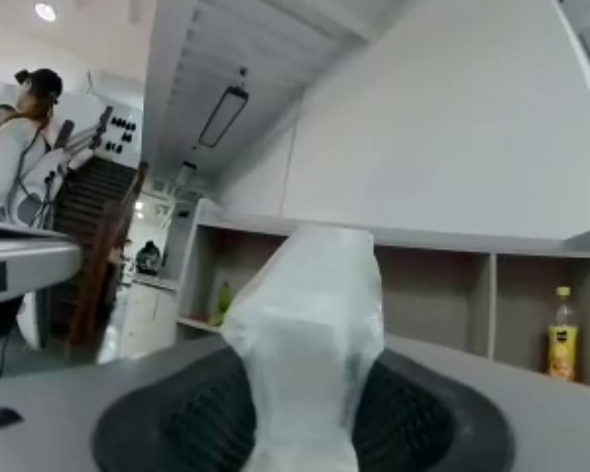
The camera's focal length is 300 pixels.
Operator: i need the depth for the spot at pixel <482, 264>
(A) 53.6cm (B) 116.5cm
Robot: (A)
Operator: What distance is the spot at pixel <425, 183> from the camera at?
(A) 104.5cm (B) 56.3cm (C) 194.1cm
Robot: (A)
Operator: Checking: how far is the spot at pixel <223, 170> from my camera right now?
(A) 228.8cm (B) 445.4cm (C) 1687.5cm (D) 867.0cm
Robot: (B)
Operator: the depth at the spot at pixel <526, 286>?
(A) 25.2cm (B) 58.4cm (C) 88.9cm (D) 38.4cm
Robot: (B)
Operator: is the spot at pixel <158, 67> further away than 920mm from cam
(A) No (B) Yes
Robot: (B)
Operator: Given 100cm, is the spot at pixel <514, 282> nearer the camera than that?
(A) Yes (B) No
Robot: (A)
